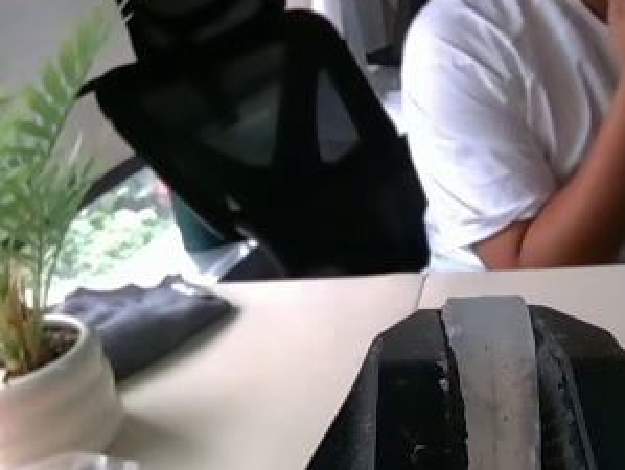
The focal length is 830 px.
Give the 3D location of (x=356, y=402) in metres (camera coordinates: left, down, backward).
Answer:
(-0.004, 0.017, -0.081)

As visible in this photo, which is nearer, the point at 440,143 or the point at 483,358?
the point at 483,358

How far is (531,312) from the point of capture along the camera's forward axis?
9.7 cm

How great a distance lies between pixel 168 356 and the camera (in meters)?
0.63

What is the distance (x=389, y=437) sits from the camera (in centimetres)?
7.2

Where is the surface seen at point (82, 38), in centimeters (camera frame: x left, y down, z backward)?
(11.7, -10.1, -44.5)

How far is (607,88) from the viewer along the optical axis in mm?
837

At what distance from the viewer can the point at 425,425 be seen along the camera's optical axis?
0.07 meters

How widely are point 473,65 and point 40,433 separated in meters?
0.56

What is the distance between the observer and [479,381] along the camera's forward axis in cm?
8.9

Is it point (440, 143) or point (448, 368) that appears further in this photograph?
point (440, 143)

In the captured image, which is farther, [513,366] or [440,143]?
[440,143]

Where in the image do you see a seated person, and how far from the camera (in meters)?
(600, 47), 0.834 meters

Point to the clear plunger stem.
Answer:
(492, 462)

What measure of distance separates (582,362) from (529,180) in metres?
0.79

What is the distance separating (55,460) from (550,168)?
0.62m

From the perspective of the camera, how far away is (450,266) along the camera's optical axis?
2.979 feet

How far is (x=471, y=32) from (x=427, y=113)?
0.308ft

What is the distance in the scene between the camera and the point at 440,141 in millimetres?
864
